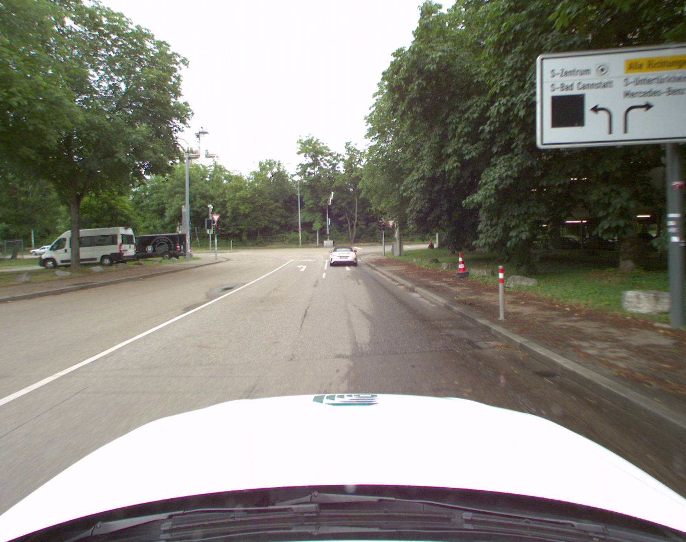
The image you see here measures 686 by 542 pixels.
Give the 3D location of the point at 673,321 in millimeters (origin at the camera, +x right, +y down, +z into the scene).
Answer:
(4877, 722, 5967)

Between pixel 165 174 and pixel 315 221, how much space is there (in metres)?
39.1

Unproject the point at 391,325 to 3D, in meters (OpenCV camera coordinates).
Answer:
(0.90, 1.00, 7.57)

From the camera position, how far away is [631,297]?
7167mm

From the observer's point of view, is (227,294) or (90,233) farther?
(90,233)

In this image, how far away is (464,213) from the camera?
57.7ft

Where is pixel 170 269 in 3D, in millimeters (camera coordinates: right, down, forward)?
(-10347, -89, 23689)

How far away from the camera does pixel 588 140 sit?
5522 mm

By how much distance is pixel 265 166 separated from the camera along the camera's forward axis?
59690 millimetres

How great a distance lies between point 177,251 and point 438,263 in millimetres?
23326

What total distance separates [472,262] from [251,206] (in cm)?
4392

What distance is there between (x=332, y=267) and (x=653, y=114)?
2101 cm

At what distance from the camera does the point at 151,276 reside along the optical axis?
20585 millimetres

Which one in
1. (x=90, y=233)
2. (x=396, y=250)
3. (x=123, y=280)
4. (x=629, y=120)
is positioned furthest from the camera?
(x=396, y=250)

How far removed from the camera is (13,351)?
5940mm

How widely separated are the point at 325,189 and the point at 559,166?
189 ft

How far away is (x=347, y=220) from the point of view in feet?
213

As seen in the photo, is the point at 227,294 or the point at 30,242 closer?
the point at 227,294

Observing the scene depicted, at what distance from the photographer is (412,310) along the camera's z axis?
9.11 metres

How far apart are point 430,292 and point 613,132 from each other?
21.6 ft

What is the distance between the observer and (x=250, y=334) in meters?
6.89

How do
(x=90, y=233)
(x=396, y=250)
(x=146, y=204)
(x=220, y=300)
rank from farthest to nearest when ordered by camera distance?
(x=146, y=204) → (x=396, y=250) → (x=90, y=233) → (x=220, y=300)

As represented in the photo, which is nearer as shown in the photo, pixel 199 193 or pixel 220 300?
pixel 220 300
